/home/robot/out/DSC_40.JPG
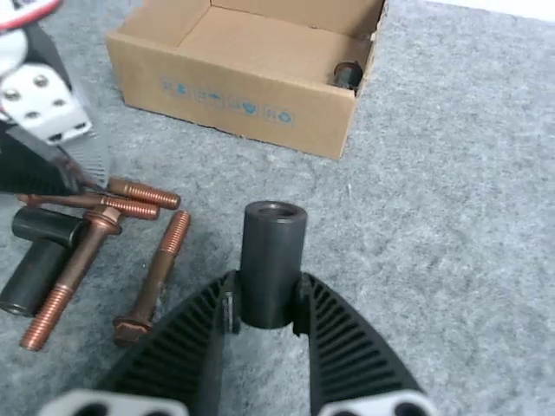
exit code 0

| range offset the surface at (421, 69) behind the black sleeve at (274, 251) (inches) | 8 |
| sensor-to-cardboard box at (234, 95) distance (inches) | 9 |
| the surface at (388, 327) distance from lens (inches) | 7 |
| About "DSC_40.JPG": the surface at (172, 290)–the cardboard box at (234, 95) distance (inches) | 5 |
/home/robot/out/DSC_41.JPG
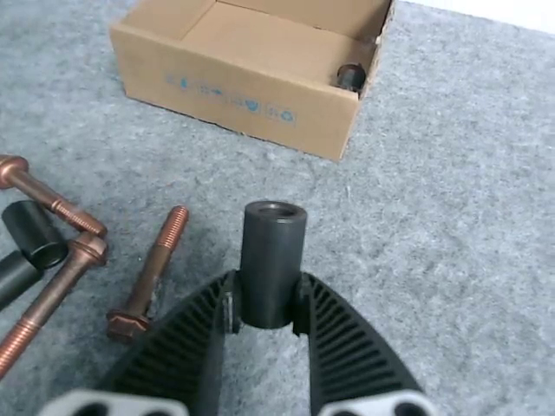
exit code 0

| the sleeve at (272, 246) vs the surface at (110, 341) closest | sleeve at (272, 246) |
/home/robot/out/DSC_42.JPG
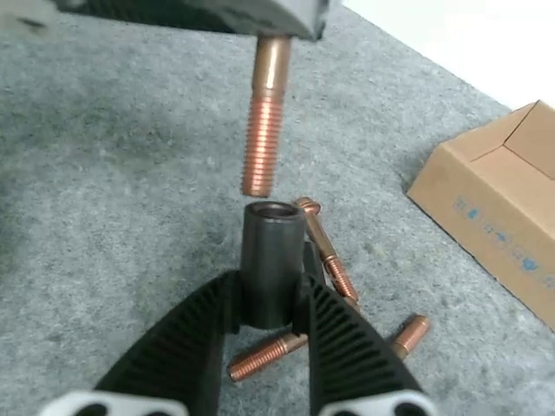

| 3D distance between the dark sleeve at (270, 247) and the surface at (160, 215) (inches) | 6 |
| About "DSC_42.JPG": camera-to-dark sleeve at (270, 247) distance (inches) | 4 |
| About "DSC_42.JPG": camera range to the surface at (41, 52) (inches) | 13 |
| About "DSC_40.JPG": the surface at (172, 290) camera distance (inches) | 8 |
